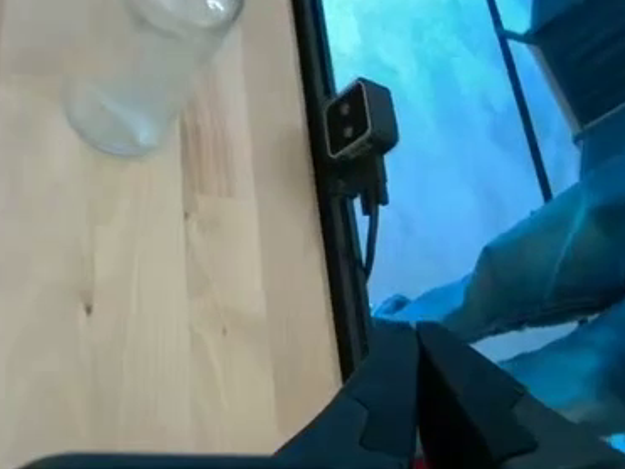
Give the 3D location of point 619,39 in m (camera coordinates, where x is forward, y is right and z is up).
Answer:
(2.288, 1.344, 0.855)

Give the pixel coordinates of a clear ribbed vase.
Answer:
(155, 41)

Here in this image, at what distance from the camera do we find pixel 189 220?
0.321 m

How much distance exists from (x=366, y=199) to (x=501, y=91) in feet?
7.223

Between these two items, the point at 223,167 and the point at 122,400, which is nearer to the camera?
the point at 122,400

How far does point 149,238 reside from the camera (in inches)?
11.94

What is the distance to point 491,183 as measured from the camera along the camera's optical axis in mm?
2011

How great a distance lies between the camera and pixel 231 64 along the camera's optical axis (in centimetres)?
38.2

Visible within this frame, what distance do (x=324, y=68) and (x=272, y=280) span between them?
0.185 m

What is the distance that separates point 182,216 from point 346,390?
0.260 metres

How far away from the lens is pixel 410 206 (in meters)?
1.694

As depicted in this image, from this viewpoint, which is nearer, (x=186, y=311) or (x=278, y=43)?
(x=186, y=311)

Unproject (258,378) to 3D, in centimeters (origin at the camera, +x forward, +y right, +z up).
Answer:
(30.7, -3.0, -8.1)

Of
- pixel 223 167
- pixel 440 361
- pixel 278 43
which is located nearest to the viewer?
pixel 440 361

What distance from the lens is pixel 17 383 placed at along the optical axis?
246 mm

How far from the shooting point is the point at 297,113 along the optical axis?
0.400 m

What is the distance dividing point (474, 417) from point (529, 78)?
2.779m

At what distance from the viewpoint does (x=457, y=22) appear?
2.322 meters
